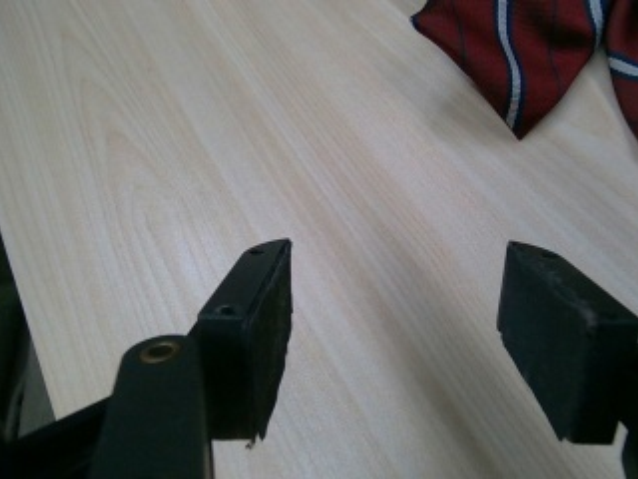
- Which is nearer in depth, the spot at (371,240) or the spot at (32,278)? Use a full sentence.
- In the depth comparison of the spot at (371,240) and the spot at (32,278), the closer one is the spot at (371,240).
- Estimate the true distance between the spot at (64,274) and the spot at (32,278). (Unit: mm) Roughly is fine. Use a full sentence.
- distance from the spot at (64,274) to the spot at (32,278) is roughly 17 millimeters
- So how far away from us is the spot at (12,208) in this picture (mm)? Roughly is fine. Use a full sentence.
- The camera is separated from the spot at (12,208) by 225 millimeters.
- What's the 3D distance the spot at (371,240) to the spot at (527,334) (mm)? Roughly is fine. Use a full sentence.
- The spot at (371,240) and the spot at (527,334) are 86 millimeters apart.
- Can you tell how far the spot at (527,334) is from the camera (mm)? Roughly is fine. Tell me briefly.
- The depth of the spot at (527,334) is 85 millimeters.
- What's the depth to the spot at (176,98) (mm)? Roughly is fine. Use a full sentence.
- The range from the camera to the spot at (176,98) is 217 millimeters.
